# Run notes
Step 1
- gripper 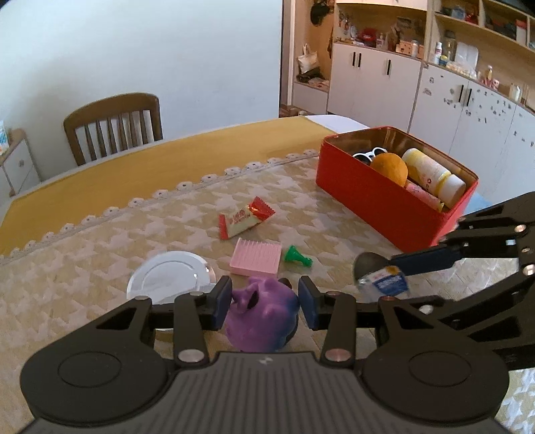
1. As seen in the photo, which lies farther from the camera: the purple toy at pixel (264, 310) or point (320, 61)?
point (320, 61)
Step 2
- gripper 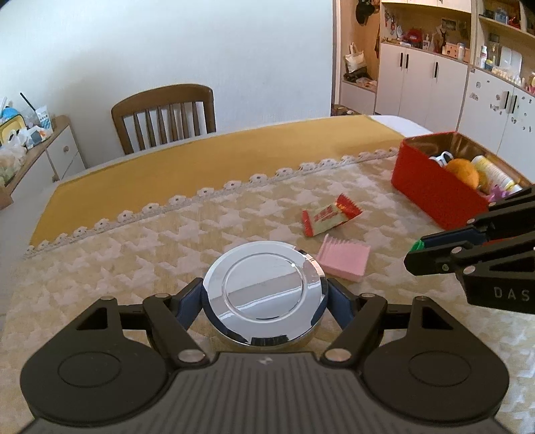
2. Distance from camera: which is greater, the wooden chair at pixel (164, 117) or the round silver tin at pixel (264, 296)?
the wooden chair
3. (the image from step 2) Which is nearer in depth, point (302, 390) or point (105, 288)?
point (302, 390)
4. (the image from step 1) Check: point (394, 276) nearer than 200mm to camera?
yes
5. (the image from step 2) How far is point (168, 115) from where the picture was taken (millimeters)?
905mm
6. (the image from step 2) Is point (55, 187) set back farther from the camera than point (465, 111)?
no
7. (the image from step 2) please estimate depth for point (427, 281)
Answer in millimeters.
186mm
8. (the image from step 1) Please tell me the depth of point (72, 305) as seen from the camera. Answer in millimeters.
176mm
